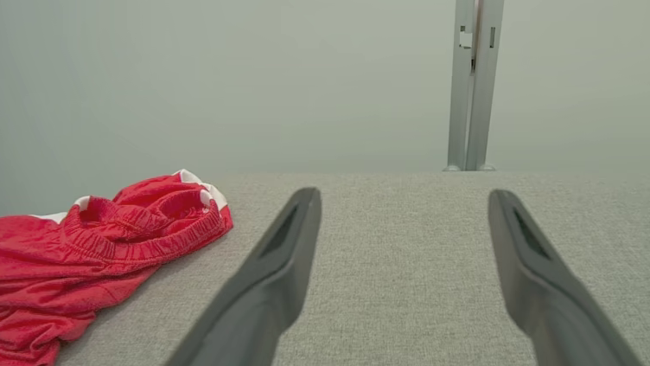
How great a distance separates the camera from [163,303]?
333 millimetres

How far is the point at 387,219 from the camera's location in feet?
1.31

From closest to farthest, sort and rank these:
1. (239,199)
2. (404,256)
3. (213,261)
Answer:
1. (404,256)
2. (213,261)
3. (239,199)

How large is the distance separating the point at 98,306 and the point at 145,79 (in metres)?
0.59

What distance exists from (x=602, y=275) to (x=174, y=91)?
0.75 metres

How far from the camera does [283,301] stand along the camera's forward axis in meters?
0.08

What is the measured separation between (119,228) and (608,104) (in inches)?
31.55

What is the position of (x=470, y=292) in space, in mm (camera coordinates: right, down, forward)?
(107, 80, 298)

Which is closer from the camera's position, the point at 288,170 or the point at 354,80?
the point at 354,80

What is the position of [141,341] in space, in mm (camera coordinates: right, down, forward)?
(-122, 106, 302)

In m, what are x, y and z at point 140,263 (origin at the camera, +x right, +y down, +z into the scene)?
(-0.139, 0.061, 0.344)

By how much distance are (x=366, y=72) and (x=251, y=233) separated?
0.45 metres

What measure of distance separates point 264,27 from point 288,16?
47mm

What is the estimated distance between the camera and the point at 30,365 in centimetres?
28.7

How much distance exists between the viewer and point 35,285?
0.30 meters

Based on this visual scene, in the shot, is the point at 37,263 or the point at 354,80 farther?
the point at 354,80

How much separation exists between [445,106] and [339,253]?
0.50m

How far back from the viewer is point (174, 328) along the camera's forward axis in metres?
0.31

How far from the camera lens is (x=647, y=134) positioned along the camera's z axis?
731 millimetres

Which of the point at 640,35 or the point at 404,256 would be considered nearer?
the point at 404,256

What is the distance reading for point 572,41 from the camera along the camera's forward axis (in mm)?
678

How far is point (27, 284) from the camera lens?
29.9 cm

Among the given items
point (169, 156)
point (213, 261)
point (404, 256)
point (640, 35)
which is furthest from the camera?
point (169, 156)
